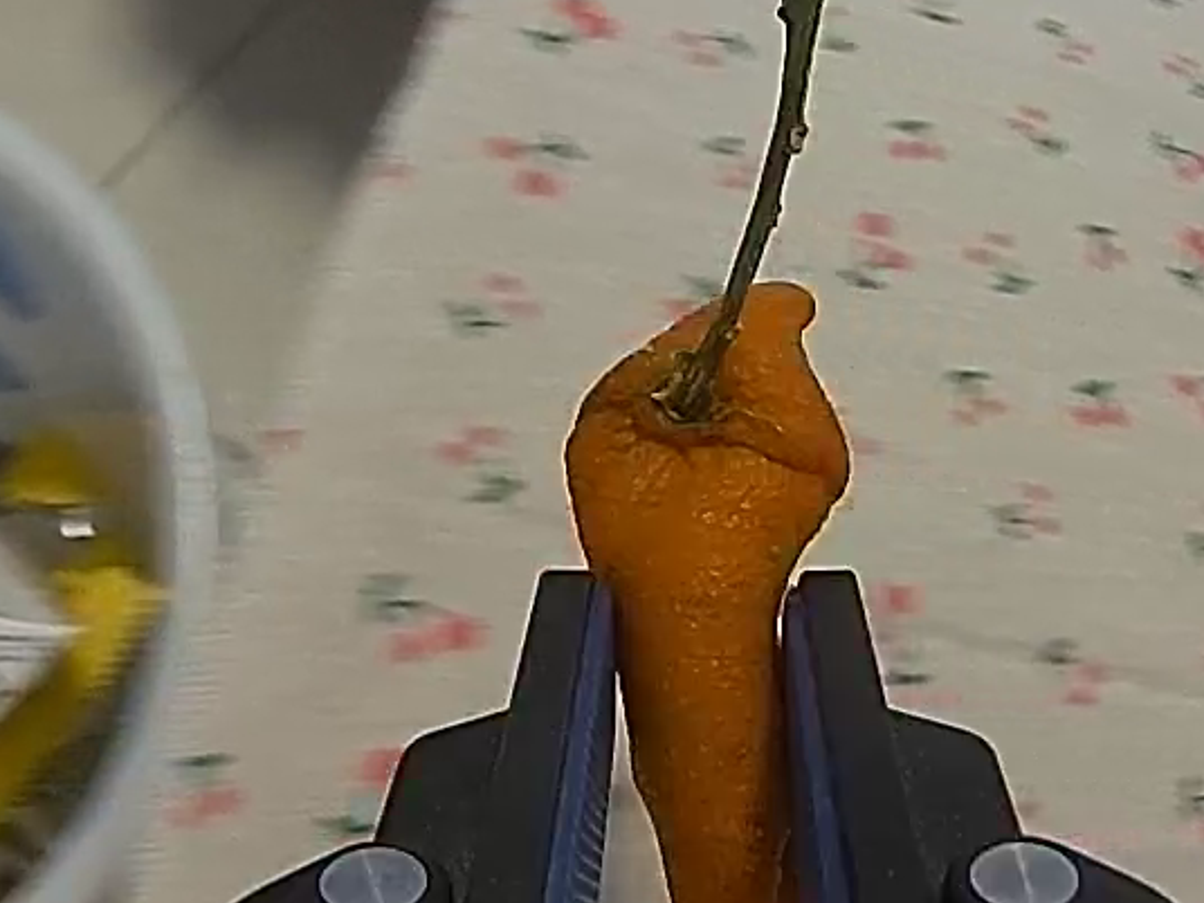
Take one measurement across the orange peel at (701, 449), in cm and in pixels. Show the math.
Real size ≈ 2.8 cm
Endpoints: (564, 451), (847, 448)
Size in the image = √((847 − 564)² + (451 − 448)²) = 283 px
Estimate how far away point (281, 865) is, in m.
0.189
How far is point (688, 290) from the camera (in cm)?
26.8
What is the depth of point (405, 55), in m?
0.688
